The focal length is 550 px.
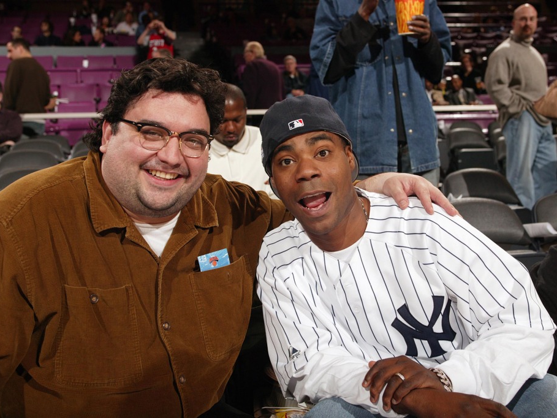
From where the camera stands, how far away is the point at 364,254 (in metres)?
1.88

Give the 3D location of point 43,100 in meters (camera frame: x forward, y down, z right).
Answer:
(8.26, -1.64, -3.55)

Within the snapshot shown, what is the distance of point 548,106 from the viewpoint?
3.85 metres

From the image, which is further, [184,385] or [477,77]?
[477,77]

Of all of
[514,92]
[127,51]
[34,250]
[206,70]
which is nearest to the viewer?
[34,250]

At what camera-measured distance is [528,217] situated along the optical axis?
150 inches

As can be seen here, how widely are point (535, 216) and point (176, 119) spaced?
245 centimetres

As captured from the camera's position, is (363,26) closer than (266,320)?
No

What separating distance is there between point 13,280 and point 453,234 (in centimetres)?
138

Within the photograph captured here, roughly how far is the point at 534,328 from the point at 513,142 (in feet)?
12.6

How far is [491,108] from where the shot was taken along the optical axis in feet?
25.3

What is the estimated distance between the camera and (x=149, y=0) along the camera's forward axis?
59.4 feet

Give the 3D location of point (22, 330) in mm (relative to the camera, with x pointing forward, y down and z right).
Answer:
(1685, 374, -787)

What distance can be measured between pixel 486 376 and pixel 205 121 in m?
1.29

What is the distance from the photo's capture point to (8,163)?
18.0 ft

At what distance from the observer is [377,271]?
1861mm

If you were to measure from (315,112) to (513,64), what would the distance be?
406cm

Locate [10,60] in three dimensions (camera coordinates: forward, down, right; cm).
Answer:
(1202, -326, -588)

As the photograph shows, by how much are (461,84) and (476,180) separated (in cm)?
718

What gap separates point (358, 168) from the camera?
218 centimetres

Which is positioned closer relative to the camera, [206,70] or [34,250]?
[34,250]

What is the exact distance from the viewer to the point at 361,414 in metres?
1.65

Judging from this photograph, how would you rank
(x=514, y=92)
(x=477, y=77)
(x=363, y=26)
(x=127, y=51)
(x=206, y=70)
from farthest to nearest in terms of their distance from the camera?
(x=127, y=51)
(x=477, y=77)
(x=514, y=92)
(x=363, y=26)
(x=206, y=70)
